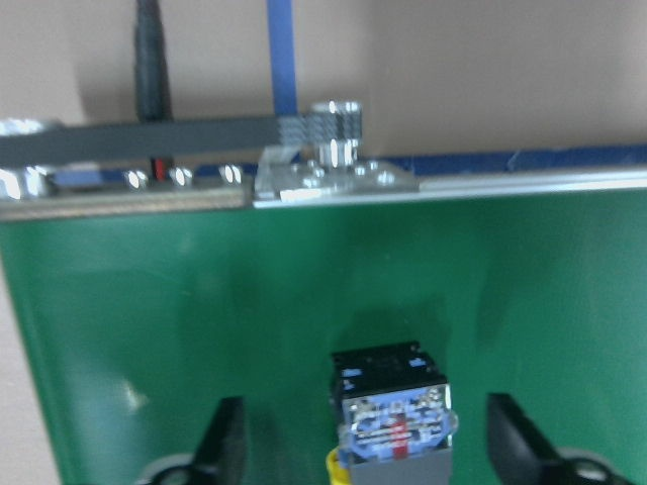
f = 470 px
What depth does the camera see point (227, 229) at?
About 153 mm
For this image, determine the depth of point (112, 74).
About 196 mm
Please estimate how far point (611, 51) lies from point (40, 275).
About 257 mm
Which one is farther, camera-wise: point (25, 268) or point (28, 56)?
Point (28, 56)
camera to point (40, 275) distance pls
About 150 mm
